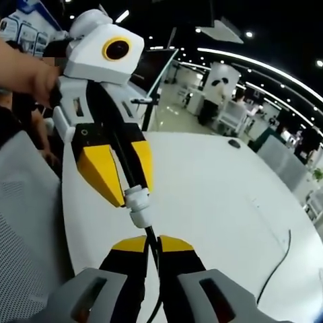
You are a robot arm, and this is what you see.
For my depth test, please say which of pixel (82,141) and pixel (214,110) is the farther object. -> Pixel (214,110)
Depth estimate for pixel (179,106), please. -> 4.34 m
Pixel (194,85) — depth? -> 4.95 m
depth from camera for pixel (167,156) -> 0.52 m
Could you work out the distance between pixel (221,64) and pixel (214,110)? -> 2.90 m
